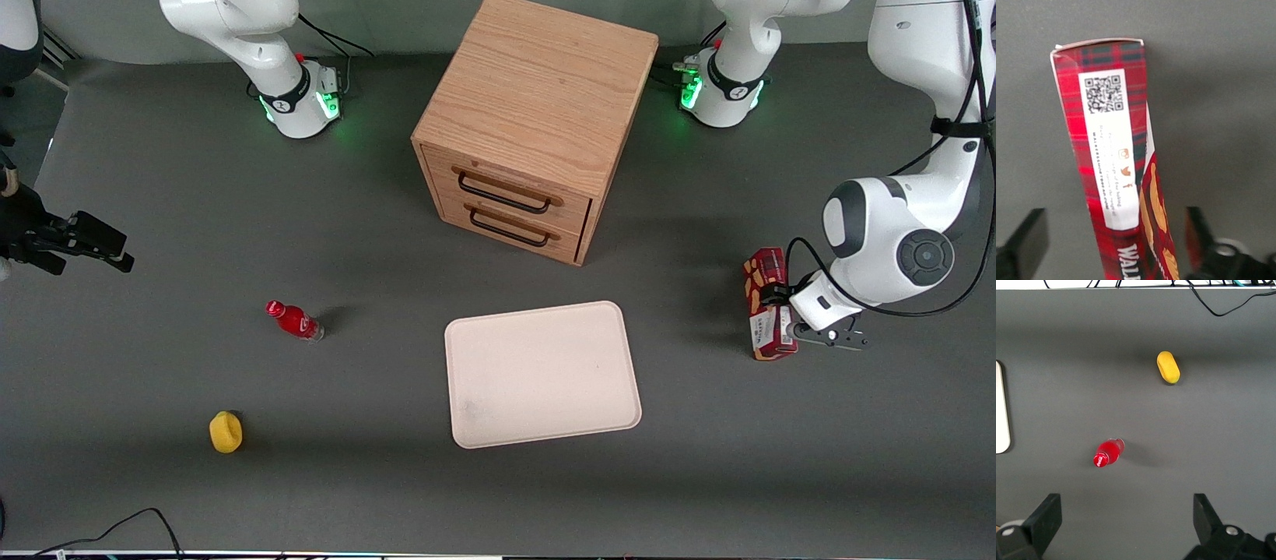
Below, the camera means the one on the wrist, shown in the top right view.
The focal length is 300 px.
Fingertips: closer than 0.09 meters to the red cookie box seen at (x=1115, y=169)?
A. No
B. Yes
B.
